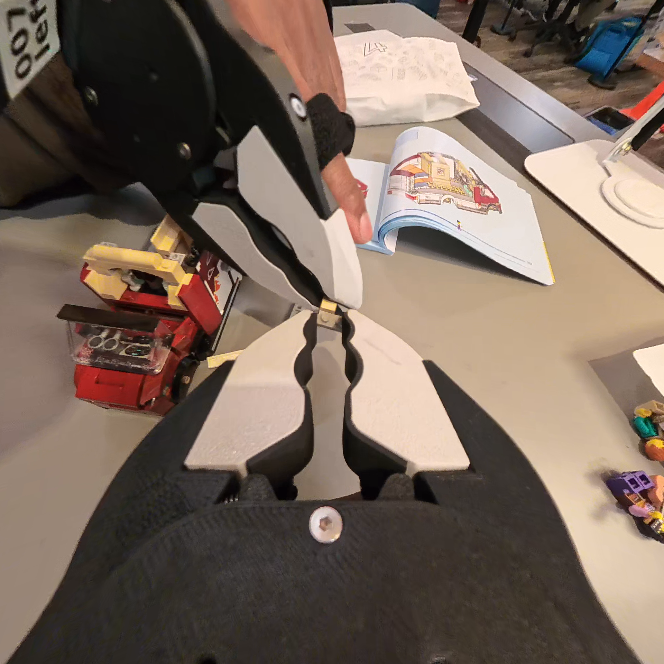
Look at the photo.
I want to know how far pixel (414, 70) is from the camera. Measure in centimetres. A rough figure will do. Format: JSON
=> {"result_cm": 34}
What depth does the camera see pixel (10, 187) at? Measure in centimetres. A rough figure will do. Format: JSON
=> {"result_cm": 22}
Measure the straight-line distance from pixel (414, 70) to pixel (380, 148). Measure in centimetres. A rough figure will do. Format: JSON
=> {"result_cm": 11}
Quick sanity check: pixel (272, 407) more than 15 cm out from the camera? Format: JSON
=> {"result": false}
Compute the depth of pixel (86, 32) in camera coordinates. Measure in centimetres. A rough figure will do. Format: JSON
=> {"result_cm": 9}
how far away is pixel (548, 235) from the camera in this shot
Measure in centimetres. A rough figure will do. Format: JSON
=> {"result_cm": 28}
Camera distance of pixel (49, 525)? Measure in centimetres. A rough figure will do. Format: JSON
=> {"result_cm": 15}
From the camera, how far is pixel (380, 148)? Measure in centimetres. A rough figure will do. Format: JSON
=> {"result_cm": 34}
